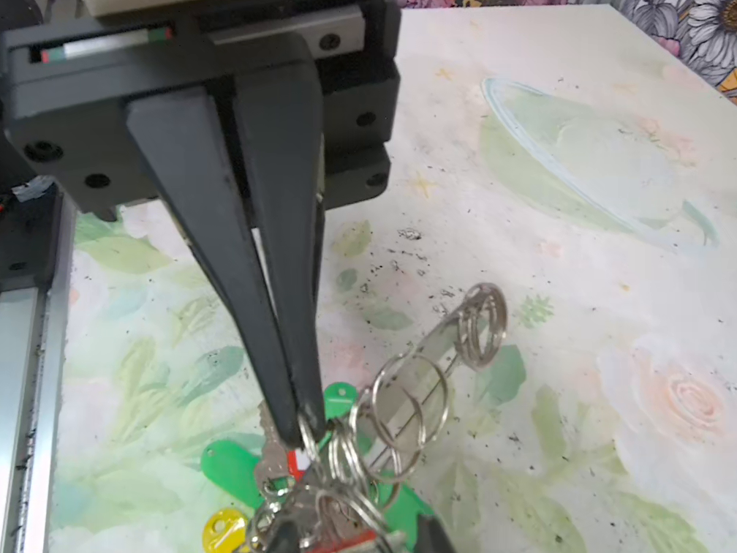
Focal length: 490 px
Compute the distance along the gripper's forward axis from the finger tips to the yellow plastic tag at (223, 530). 9.8 cm.
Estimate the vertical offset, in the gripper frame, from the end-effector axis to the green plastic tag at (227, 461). 11.8 cm down.
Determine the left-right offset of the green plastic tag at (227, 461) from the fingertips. 6.7 cm to the left.
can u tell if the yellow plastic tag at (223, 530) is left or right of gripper Left.
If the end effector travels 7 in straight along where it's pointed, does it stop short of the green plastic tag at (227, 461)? No.
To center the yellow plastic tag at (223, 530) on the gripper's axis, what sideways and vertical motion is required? 6.3 cm to the left / 12.8 cm down.
